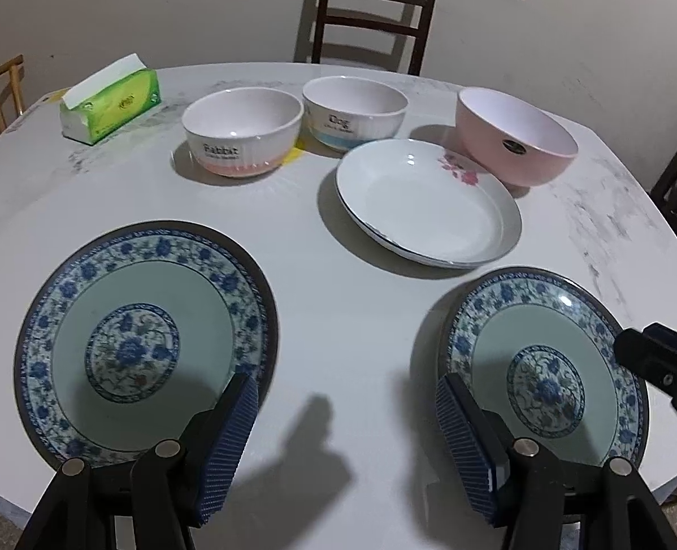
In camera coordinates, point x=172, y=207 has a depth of 28.6 cm.
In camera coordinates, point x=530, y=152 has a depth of 27.6 cm.
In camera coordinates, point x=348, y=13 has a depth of 90.2 cm.
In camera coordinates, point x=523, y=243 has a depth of 30.4 cm.
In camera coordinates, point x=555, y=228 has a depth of 33.0 cm.
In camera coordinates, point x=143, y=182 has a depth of 30.6 cm.
